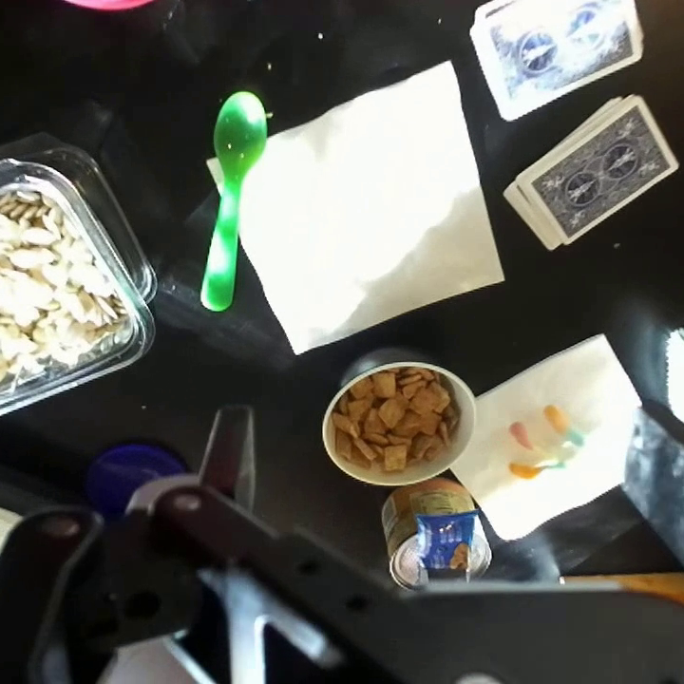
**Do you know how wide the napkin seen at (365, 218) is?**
16.7 cm

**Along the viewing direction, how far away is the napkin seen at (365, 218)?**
48.2 cm

